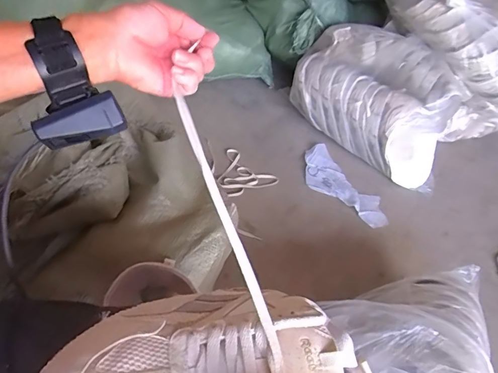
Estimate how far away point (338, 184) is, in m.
0.98
